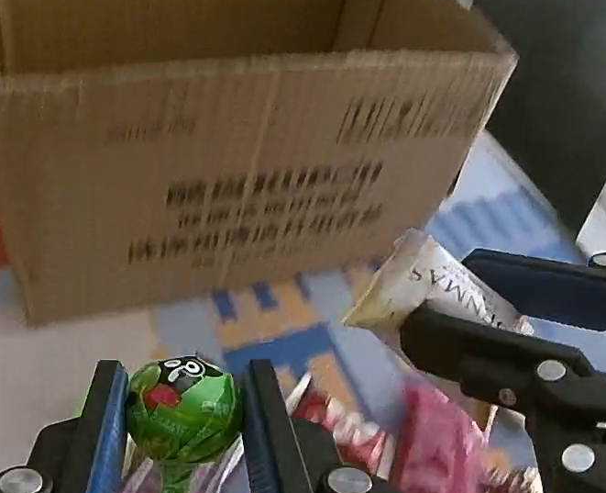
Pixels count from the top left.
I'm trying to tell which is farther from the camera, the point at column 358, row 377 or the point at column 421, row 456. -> The point at column 358, row 377
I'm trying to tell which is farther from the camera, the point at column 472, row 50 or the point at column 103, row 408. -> The point at column 472, row 50
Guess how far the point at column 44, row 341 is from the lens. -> ~26 centimeters
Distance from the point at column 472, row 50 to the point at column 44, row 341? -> ~26 centimeters
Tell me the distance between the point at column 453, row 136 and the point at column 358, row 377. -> ~13 centimeters
